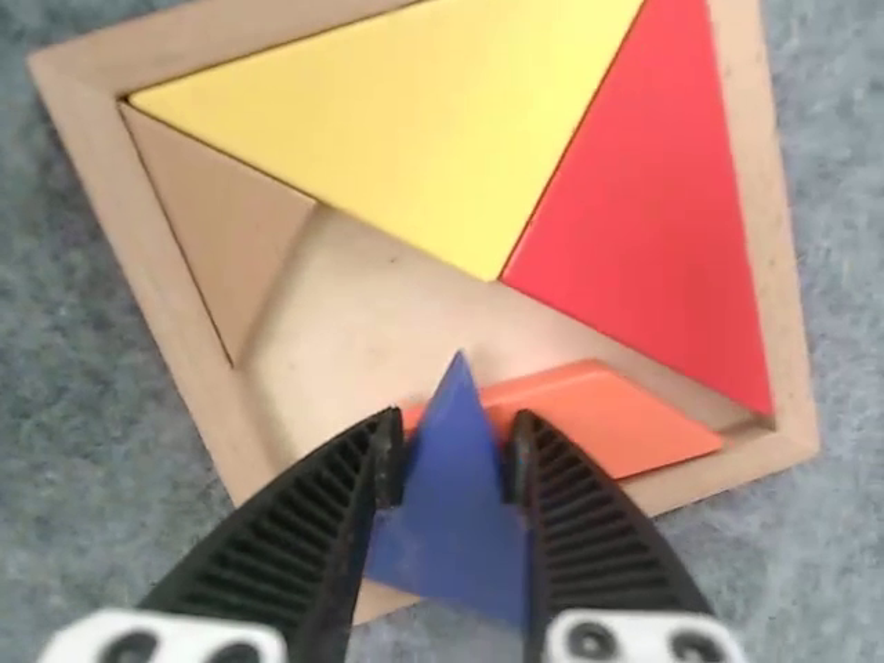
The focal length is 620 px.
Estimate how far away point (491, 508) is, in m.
0.120
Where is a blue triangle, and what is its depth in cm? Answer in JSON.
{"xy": [453, 518], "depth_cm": 12.0}
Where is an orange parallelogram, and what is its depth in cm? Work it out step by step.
Pixel: (608, 415)
Opposite edges: (499, 382), (703, 454)
Apparent span = √((703 - 499)² + (454 - 382)²) = 216 px
True span ≈ 4.7 cm
Depth = focal length × true span / apparent span = 620 × 4.7 / 216 = 13.5 cm
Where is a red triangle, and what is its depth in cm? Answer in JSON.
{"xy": [649, 234], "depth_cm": 11.9}
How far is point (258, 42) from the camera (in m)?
0.103
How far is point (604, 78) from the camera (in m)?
0.112
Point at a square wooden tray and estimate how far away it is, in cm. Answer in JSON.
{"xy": [166, 276], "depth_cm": 10.9}
